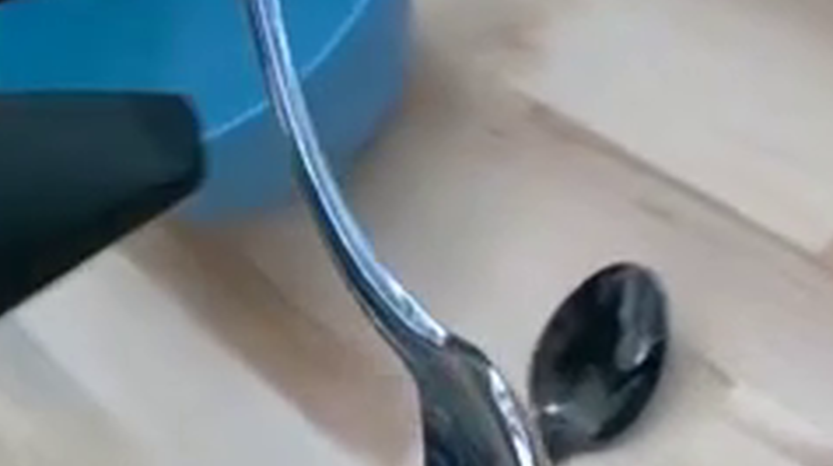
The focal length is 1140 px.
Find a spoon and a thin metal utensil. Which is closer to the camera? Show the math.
Spoon: at (603, 345), depth ≈ 31.7 cm
Thin metal utensil: at (477, 429), depth ≈ 10.5 cm
Compare the depths: 10.5 < 31.7
Answer: thin metal utensil
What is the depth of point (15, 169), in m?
0.138
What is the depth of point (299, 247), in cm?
38.8
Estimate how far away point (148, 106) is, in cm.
14.0
